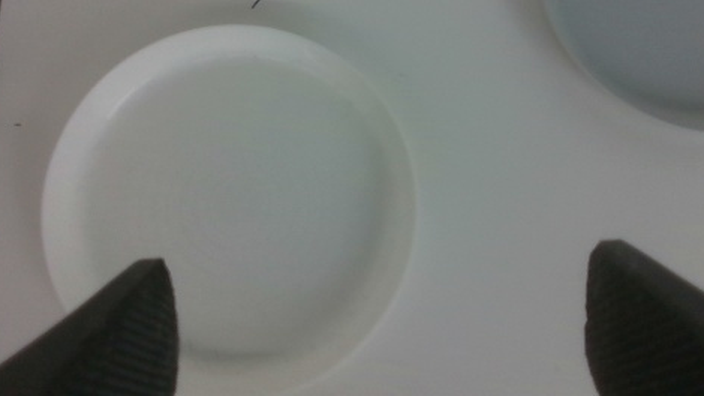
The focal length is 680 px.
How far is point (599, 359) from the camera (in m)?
0.112
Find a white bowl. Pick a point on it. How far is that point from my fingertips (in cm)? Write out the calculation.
Where the fingertips would meet: pixel (392, 292), depth ~ 11.9 cm
White bowl: pixel (232, 189), depth ~ 35.8 cm
Forward = object depth - fingertip depth = 35.8 - 11.9 = 23.9 cm
Right of the fingertips ~ -7.7 cm
Down from the fingertips ~ 0.3 cm
Total distance = sqrt(forward**2 + right**2 + down**2) = sqrt(23.9**2 + (-7.7)**2 + 0.3**2) = 25.1 cm
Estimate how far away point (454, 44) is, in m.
0.381
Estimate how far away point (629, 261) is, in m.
0.104
